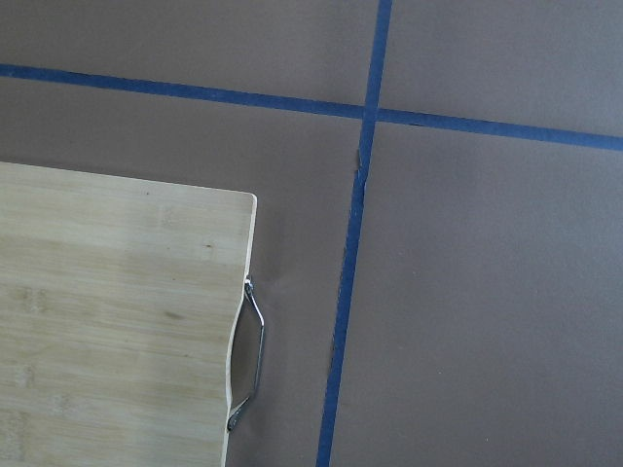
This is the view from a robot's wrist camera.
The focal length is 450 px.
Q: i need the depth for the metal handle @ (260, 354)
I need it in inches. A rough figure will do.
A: 14 in
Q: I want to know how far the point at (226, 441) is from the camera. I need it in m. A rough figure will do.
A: 0.35 m
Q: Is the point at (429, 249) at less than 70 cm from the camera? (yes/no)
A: yes
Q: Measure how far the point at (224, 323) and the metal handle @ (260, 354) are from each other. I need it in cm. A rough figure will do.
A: 4 cm
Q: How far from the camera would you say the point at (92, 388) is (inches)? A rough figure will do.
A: 14 in
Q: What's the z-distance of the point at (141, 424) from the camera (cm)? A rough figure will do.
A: 35 cm
